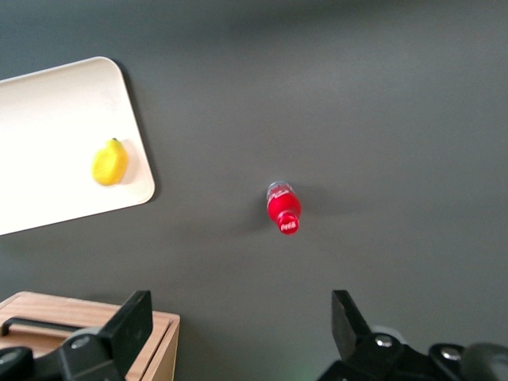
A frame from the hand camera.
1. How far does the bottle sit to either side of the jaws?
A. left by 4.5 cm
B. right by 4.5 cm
B.
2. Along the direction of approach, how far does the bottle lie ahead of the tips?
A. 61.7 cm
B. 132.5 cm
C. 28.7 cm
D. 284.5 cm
C.
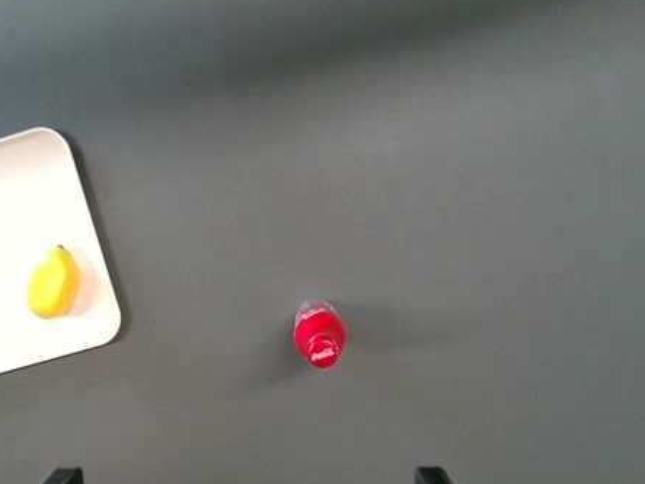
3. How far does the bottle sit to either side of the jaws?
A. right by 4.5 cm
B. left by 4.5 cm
A.
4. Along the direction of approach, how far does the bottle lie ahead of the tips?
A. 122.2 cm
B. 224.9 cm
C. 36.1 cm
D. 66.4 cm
C.
